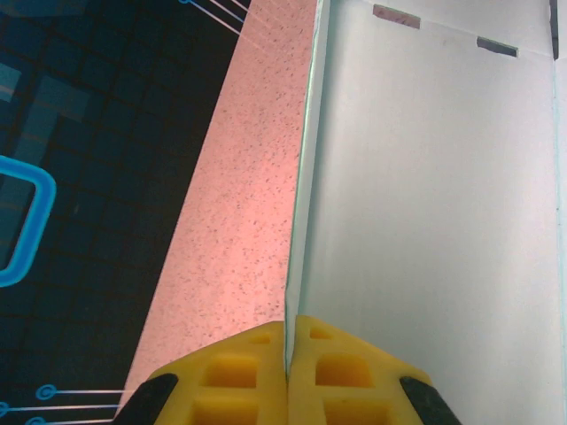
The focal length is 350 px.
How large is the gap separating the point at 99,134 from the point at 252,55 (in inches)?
8.02

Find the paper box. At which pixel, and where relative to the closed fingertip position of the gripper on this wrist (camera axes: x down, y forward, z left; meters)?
(425, 196), offset (-0.040, 0.037, -0.053)

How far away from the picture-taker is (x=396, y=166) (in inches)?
5.16

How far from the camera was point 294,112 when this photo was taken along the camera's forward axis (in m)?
0.31

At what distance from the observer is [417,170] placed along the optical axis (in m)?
0.13

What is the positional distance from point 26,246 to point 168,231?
152 millimetres

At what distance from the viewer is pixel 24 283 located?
368 millimetres

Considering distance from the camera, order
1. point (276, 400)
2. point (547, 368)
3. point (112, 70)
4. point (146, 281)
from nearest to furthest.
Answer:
1. point (276, 400)
2. point (547, 368)
3. point (112, 70)
4. point (146, 281)

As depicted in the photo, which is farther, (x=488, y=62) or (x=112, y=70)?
(x=112, y=70)

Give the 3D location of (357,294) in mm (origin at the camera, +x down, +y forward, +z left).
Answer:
(28, 119, -25)

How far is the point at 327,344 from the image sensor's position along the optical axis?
74 millimetres

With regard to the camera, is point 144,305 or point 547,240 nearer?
point 547,240

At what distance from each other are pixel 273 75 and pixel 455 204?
0.926ft

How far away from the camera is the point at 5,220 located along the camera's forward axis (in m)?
0.35

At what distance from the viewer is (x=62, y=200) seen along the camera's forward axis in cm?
38.0

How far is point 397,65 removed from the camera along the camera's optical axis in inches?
5.48

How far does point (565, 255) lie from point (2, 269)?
46.4cm

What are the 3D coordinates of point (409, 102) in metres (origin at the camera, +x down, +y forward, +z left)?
(-0.044, 0.137, -0.050)
